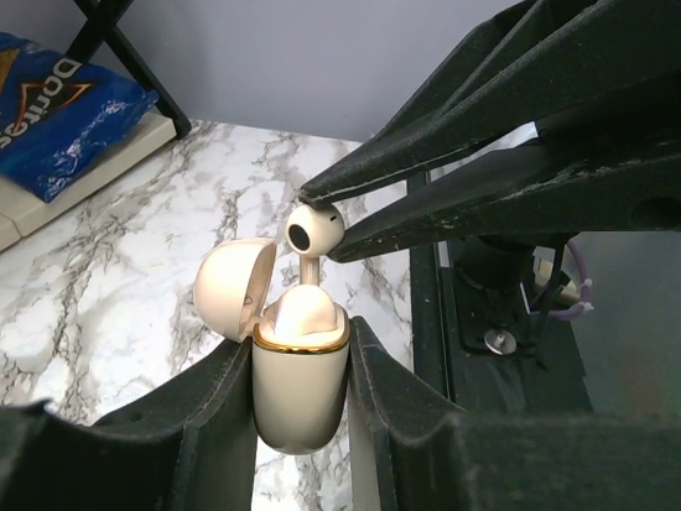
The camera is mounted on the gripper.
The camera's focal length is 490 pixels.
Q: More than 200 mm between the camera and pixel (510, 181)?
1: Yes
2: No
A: 2: No
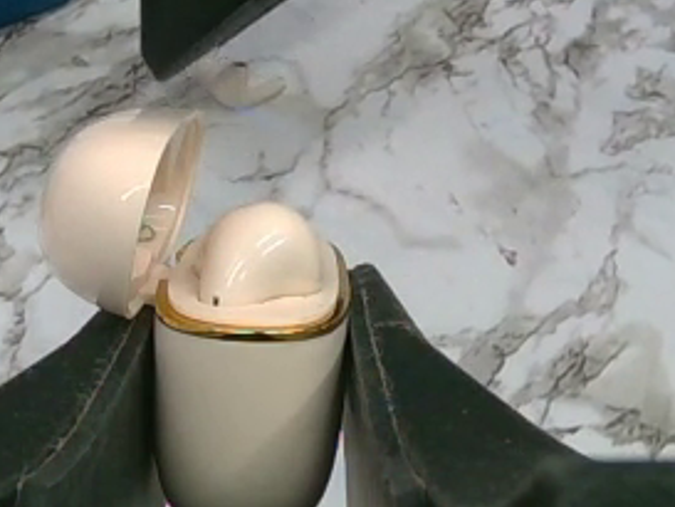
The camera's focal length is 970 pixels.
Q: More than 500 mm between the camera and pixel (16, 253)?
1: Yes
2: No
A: 2: No
